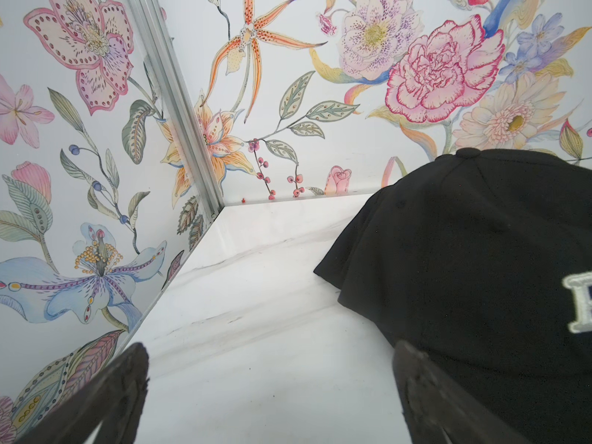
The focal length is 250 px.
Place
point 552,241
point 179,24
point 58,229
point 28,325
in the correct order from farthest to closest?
point 179,24, point 58,229, point 28,325, point 552,241

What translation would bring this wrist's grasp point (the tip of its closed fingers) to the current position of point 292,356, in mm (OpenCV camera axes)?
(5, 67, 136)

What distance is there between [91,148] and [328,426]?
389 millimetres

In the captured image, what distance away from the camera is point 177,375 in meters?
0.232

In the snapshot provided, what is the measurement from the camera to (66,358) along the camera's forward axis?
0.866 feet

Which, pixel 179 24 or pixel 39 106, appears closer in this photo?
pixel 39 106

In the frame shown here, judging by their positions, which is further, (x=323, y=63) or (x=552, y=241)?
(x=323, y=63)

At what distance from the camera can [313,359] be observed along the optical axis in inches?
8.97

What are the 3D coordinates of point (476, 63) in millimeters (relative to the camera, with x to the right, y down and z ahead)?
(267, -223, 396)

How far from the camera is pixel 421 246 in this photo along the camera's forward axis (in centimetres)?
19.3

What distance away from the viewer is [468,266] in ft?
0.574

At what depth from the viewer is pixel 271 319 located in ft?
0.886

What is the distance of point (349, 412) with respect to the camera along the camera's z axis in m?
0.192

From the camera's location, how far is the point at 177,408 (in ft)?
0.682

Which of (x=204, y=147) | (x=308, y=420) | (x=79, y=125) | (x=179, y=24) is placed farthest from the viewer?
(x=204, y=147)

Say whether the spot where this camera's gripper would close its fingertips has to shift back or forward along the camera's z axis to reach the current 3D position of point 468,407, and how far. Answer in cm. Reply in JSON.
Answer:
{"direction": "back", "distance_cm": 2.7}

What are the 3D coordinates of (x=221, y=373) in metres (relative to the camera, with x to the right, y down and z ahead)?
(-0.070, 0.131, 0.227)

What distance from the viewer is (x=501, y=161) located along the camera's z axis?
0.677 feet

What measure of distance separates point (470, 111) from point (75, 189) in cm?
58.2

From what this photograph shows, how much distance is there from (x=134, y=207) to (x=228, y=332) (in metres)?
0.245

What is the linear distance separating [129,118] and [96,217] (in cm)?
15.5

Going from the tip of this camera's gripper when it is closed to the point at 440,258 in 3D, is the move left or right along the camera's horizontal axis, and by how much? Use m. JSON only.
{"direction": "right", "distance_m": 0.109}

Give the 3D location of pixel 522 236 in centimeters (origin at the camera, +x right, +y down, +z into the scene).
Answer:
(13.2, 0.8, 16.1)

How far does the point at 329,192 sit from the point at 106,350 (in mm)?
440

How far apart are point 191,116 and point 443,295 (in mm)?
480

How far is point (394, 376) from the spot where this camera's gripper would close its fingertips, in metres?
0.048

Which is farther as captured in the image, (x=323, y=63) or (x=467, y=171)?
(x=323, y=63)
